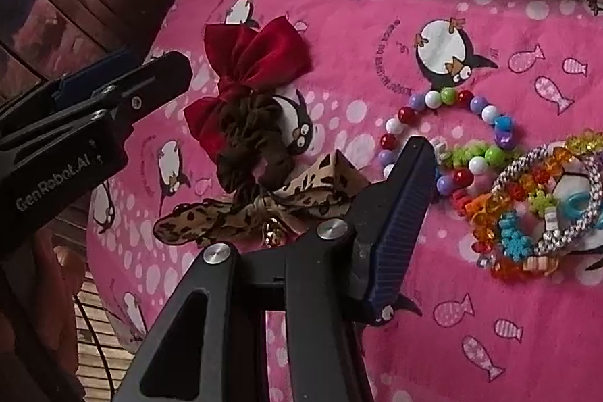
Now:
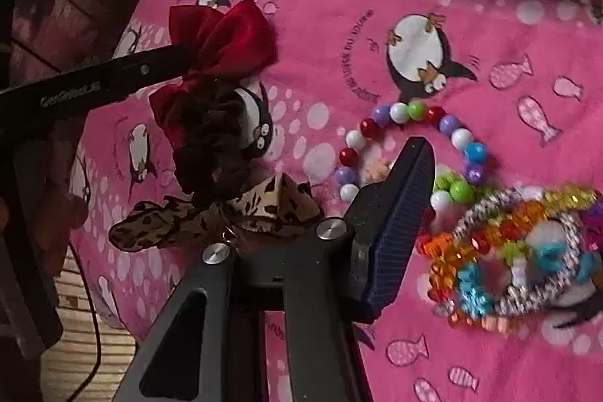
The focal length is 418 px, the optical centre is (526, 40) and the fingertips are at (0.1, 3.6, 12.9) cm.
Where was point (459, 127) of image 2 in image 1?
[487, 105]
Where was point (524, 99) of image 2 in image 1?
[539, 79]
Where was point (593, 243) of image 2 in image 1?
out of view
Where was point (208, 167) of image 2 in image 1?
[253, 164]
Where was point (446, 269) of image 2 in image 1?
[488, 221]
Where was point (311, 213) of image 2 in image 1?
[358, 189]
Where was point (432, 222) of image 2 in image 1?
[468, 186]
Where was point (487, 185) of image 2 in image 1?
[515, 151]
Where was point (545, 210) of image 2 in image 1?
[570, 154]
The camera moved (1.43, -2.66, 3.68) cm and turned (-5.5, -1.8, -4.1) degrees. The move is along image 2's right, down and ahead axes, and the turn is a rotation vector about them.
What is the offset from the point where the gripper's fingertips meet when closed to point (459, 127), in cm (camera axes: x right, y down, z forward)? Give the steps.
In image 1: (487, 105)
Lens distortion: small
Corrected for the turn = (487, 105) rotated by (5.5, 1.8, 4.1) degrees = (497, 62)
Parallax in y = 62 - 127 = -65 px
Pixels from centre = 62 - 40 = 22 px
Depth = (focal length × move down - pixels from centre × move ahead) / parallax = (418 × (-2.66) - 22 × 3.68) / (-65) = (-1111.88 - 80.96) / (-65) = -1192.84 / (-65) = 18.4 cm
Right of the camera = (x - centre x) × depth / focal length = (459 - 526) × 18.4 / 418 = -2.9 cm
Down from the camera = (y - centre y) × depth / focal length = (127 - 40) × 18.4 / 418 = 3.8 cm
From the fingertips = (right, down, depth) - fingertips = (-2.9, 3.8, 18.4) - (0.1, 3.6, 12.9) = (-3.0, 0.2, 5.5) cm
Between the fingers? no
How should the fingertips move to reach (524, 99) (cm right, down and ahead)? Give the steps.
In image 1: (539, 79)
Lens distortion: small
Corrected for the turn = (539, 79) rotated by (5.5, 1.8, 4.1) degrees = (551, 40)
Parallax in y = 40 - 99 = -59 px
Pixels from centre = 40 - 40 = 0 px
Depth = (focal length × move down - pixels from centre × move ahead) / parallax = (418 × (-2.66) - 0 × 3.68) / (-59) = (-1111.88 - 0) / (-59) = -1111.88 / (-59) = 18.8 cm
Right of the camera = (x - centre x) × depth / focal length = (524 - 526) × 18.8 / 418 = -0.1 cm
Down from the camera = (y - centre y) × depth / focal length = (99 - 40) × 18.8 / 418 = 2.7 cm
From the fingertips = (right, down, depth) - fingertips = (-0.1, 2.7, 18.8) - (0.1, 3.6, 12.9) = (-0.2, -0.9, 5.9) cm
Between the fingers? no
